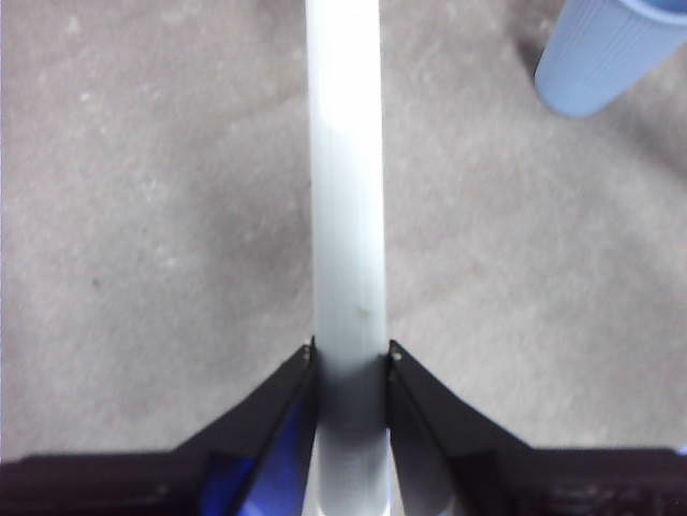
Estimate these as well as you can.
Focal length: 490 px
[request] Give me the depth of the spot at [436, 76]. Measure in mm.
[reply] 364
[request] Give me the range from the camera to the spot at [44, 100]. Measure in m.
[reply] 0.334
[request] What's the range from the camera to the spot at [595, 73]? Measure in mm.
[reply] 313
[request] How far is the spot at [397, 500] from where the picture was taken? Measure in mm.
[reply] 267
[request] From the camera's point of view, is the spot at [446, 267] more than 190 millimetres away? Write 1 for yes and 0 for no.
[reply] 1
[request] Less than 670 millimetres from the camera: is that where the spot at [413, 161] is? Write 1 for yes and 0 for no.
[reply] 1
